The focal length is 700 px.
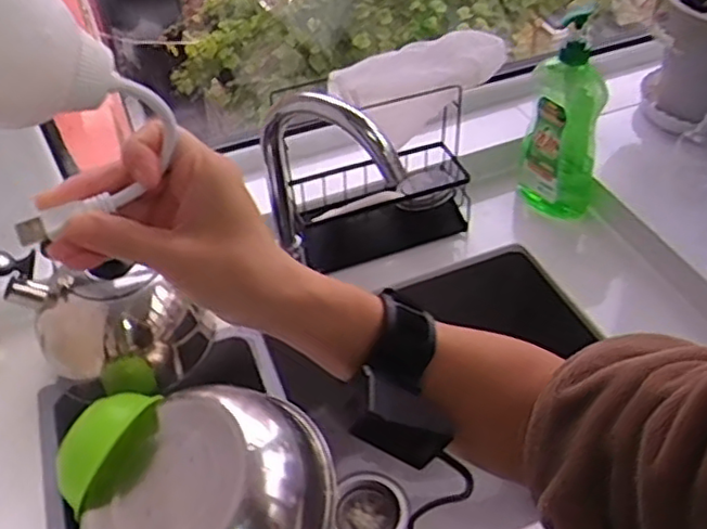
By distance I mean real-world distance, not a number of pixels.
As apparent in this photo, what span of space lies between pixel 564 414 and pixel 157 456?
468 millimetres

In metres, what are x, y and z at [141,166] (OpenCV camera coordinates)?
(-0.103, -0.048, 0.340)

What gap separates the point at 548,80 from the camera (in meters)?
0.888

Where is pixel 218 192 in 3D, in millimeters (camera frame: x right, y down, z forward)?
(-66, -36, 345)

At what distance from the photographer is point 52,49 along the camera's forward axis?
0.276 meters

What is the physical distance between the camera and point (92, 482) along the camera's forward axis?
711mm

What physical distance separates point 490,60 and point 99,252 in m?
0.579

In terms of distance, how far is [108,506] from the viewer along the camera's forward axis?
683 millimetres

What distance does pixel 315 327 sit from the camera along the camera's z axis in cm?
36.5

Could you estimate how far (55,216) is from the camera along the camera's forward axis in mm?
337

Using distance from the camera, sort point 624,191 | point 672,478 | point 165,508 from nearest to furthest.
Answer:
1. point 672,478
2. point 165,508
3. point 624,191

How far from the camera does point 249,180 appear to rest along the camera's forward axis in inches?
38.82

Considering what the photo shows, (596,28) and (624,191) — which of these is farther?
(596,28)

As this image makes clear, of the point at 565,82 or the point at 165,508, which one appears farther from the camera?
the point at 565,82

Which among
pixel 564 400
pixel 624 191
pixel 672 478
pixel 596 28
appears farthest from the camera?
pixel 596 28

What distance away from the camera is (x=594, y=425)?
324 mm

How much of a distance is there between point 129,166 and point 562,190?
71.3cm

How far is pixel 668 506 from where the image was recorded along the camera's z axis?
0.292 meters

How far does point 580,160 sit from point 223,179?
675 millimetres

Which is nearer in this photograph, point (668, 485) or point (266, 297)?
point (668, 485)

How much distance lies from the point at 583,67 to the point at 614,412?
0.596 metres

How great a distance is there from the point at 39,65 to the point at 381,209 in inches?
26.54

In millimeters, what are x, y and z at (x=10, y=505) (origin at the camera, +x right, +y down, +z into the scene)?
(-353, 248, 720)
